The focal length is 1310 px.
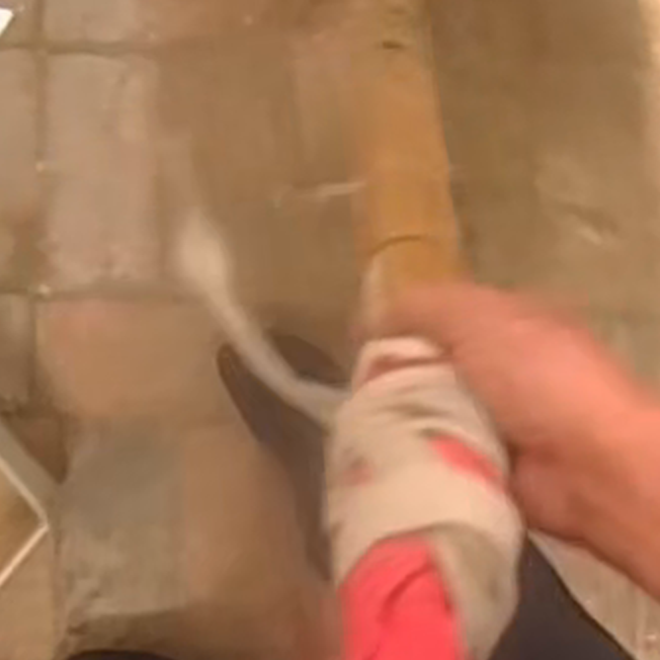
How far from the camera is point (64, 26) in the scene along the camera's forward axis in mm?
1234

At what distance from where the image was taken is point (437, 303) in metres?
0.497

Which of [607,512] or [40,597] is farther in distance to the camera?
[40,597]

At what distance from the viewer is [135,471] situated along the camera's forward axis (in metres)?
1.272

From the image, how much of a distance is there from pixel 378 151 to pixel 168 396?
665 mm

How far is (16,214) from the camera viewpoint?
123.6cm

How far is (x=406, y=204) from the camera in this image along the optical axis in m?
0.607

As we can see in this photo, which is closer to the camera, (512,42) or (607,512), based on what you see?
(607,512)

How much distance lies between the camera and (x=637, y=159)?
132.1 cm

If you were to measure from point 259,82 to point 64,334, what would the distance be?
30.6 centimetres

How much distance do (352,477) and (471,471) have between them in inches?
1.59

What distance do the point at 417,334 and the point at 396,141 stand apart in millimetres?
178

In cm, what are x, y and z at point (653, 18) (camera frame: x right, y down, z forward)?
(32.1, -31.0, 130.4)

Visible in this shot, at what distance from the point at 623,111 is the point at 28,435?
26.28 inches

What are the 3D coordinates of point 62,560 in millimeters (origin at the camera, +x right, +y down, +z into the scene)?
(-259, 221, 1276)

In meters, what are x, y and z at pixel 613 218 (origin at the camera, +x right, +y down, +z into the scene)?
(0.282, -0.112, 1.321)

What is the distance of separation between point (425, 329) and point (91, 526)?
0.840 meters

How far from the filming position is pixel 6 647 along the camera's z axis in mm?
1255

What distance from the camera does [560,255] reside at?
1.317 metres

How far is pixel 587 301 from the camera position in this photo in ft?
4.334
